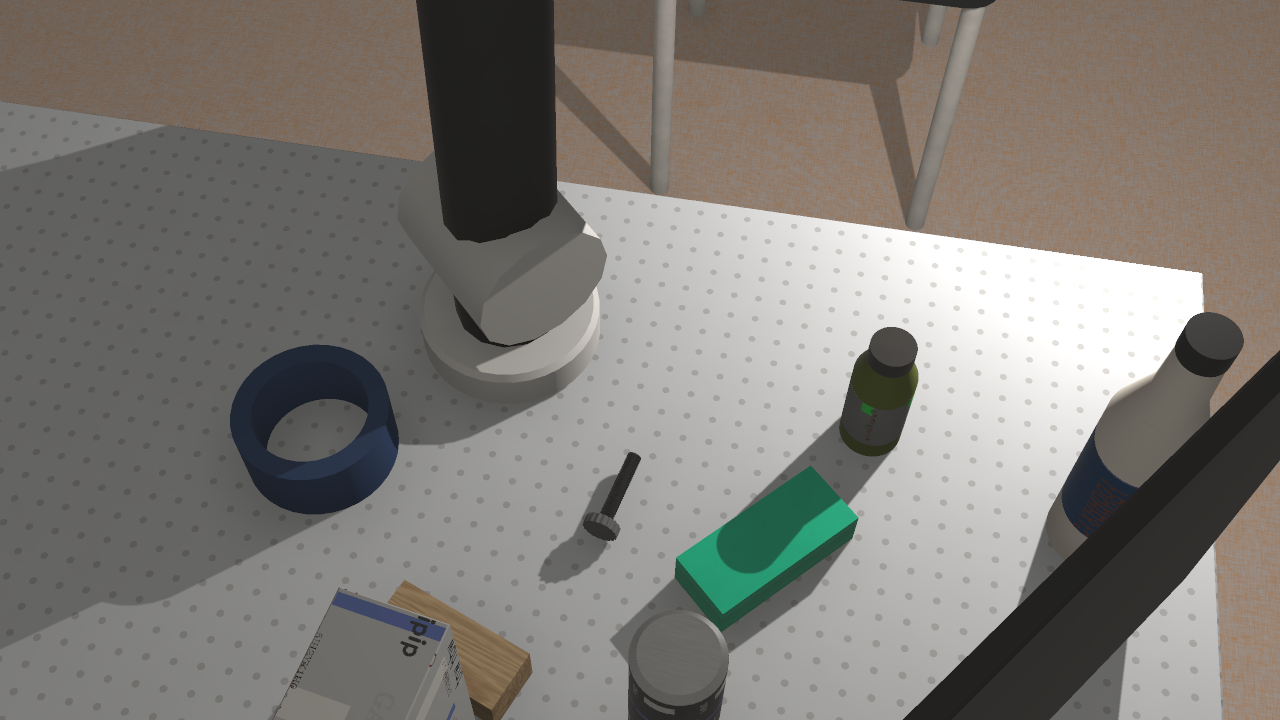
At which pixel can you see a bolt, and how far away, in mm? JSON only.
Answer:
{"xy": [605, 518], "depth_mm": 910}

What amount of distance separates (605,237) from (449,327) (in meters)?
0.15

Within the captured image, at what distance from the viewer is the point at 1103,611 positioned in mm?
472

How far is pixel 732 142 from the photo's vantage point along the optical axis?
7.105 ft

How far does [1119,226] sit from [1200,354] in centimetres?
142.5

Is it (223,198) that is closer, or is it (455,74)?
(455,74)

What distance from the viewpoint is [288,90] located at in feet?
7.27

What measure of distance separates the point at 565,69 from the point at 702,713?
1633 mm

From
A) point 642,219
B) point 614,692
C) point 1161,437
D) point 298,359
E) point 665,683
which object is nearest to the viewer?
point 665,683

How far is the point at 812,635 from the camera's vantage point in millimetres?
893

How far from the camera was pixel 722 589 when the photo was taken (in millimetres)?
877

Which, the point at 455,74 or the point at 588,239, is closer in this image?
the point at 455,74

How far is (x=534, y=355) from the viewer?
0.96 metres

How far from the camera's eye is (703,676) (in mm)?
738

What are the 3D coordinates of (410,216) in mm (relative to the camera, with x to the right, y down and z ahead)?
(-148, -92, 913)

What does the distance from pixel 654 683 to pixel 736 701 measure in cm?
14.9

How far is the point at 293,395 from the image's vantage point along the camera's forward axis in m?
0.97

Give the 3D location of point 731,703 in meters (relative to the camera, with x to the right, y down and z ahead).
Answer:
(0.056, 0.210, 0.868)
